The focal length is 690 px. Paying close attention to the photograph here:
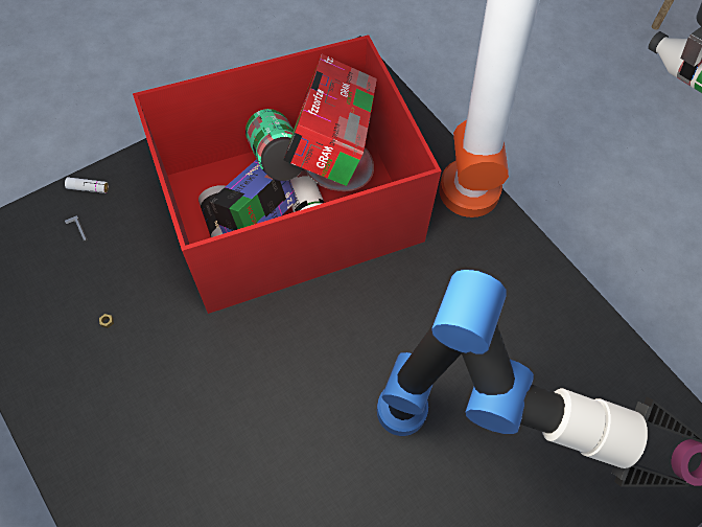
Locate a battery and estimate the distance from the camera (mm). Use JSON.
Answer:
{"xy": [86, 185], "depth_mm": 1256}

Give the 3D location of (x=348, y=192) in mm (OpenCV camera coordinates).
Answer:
(-4, -131, 1280)

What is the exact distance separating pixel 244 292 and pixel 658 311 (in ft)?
4.170

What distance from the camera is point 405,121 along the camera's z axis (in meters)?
1.110

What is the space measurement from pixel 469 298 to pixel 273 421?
1.683ft

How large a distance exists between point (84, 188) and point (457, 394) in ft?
2.468

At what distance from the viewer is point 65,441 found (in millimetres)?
1064

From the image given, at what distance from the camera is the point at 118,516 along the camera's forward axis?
1016mm

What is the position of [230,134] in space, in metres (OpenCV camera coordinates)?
(-0.217, -0.233, 1.254)

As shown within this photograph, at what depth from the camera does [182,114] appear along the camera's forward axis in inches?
45.98

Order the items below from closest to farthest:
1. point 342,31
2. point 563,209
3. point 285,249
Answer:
point 285,249 < point 563,209 < point 342,31

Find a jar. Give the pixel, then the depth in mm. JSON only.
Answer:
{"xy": [272, 143], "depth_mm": 1054}

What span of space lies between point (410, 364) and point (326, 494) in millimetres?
295

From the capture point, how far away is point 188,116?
1177mm

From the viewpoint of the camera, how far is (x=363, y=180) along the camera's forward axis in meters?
1.257

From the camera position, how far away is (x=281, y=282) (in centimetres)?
116.8

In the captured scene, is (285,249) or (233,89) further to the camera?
(233,89)

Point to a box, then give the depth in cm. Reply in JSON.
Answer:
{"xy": [251, 200], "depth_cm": 109.4}

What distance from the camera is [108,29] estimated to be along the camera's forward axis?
7.596 ft

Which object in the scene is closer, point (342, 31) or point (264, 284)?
point (264, 284)
